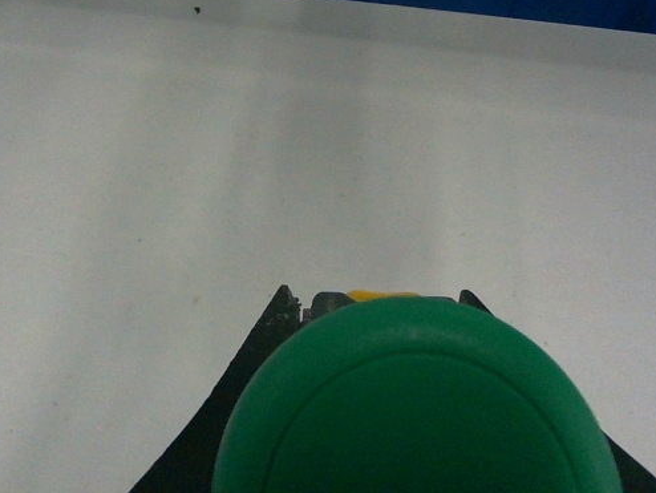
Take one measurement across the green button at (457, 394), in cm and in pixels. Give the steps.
Physical size: about 4.2 cm
Endpoints: (241, 394), (580, 394)
Apparent size = 580 - 241 = 339 px
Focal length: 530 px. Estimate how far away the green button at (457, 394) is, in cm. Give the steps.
Depth = focal length * physical size / apparent size = 530 * 4.2 / 339 = 6.6 cm
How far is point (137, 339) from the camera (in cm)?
23.9
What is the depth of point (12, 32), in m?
0.342
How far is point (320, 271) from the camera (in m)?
0.257
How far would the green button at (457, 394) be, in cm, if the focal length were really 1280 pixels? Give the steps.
Depth = focal length * physical size / apparent size = 1280 * 4.2 / 339 = 15.9 cm
